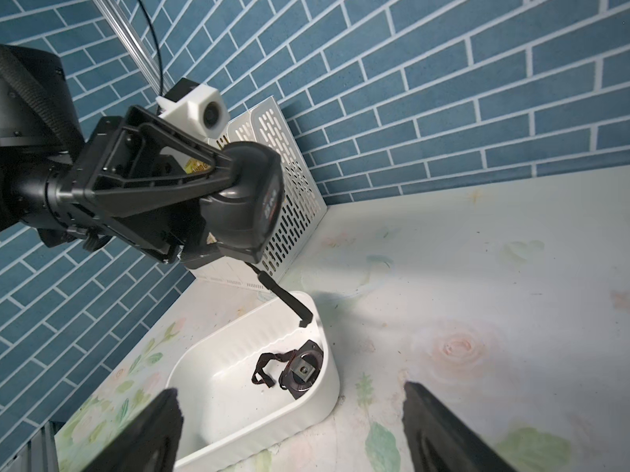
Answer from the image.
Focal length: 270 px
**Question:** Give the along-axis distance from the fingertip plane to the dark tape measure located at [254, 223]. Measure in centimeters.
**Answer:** 8.8 cm.

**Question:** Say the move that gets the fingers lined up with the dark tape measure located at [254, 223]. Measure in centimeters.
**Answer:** 2.0 cm to the left, 2.6 cm up.

